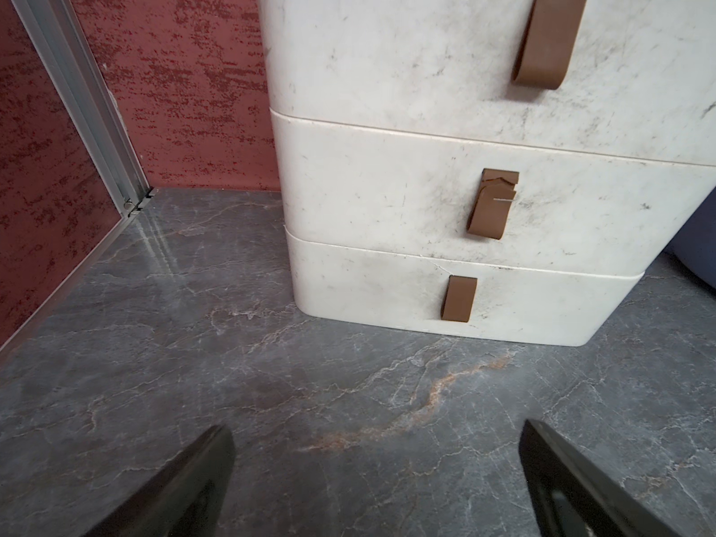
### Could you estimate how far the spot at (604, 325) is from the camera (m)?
0.271m

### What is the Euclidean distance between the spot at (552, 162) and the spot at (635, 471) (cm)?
19.5cm

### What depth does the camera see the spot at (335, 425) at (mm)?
203mm

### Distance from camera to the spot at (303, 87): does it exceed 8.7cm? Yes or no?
yes

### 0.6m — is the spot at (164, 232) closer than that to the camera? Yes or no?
yes

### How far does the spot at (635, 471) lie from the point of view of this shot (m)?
0.184m

